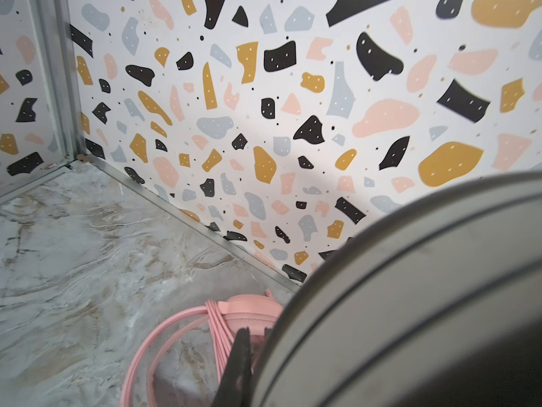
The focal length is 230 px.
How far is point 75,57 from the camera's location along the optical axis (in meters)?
0.372

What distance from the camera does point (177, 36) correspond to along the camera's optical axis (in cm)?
31.6

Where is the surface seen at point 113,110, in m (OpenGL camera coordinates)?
(-0.287, 0.156, -0.407)

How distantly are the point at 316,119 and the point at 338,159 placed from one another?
6.6cm

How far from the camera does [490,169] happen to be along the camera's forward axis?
304 mm

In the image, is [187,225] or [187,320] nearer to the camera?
[187,320]

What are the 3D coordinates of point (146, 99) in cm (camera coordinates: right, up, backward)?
(-21.0, 16.0, -37.9)

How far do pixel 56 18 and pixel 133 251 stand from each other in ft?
1.114

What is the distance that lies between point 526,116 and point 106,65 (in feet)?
1.862

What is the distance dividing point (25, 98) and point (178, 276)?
36.8cm

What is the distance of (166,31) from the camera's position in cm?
31.7

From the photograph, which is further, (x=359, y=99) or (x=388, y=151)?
(x=388, y=151)

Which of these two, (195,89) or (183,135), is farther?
(183,135)

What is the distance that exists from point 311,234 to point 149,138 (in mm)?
347

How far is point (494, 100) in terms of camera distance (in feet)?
0.884

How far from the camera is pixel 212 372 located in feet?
1.041

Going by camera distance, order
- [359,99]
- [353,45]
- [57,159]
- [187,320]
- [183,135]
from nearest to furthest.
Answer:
[353,45] < [359,99] < [187,320] < [183,135] < [57,159]

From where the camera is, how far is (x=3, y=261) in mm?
289

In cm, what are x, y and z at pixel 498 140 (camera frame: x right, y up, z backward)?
(26.8, 6.8, -28.7)

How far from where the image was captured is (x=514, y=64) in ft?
0.824

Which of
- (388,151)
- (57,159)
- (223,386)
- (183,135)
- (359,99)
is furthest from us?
(57,159)

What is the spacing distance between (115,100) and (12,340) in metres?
0.352

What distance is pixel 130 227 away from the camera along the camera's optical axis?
0.402 m
